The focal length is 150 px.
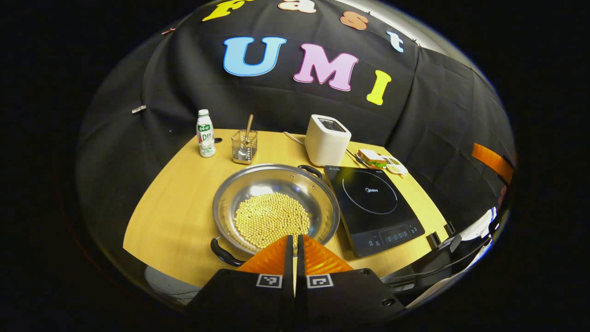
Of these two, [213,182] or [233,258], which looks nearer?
[233,258]

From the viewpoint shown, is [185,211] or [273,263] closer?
[273,263]

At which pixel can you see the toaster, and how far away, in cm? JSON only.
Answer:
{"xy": [326, 140], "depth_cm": 50.1}

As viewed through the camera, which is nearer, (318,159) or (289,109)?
(318,159)

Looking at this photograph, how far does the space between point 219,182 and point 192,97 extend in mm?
644

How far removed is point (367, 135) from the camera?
3.356 ft

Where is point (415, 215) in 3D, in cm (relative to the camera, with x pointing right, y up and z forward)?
(37.1, -16.4, 33.7)

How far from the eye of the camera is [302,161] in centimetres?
60.3

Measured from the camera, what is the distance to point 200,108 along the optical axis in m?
0.654

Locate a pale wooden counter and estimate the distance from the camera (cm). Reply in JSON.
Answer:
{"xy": [175, 216], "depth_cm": 26.7}

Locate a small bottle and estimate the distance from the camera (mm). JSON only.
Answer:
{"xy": [205, 133], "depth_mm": 444}

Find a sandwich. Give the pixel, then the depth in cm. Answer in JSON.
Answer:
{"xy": [372, 158], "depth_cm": 59.9}

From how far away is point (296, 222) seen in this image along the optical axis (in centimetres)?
33.8

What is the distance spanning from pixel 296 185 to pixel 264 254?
1.006 feet

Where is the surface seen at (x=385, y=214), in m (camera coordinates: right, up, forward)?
(0.235, -0.139, 0.337)

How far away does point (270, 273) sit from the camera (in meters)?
0.074

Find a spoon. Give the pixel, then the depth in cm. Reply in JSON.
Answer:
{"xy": [244, 145], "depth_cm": 47.7}

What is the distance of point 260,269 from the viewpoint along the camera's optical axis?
0.079 meters

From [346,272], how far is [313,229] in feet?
0.889

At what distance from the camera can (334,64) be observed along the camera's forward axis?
0.635m

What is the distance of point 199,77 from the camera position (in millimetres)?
524

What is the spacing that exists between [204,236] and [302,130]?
844mm

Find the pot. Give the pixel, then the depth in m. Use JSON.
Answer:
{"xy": [276, 208], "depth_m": 0.363}
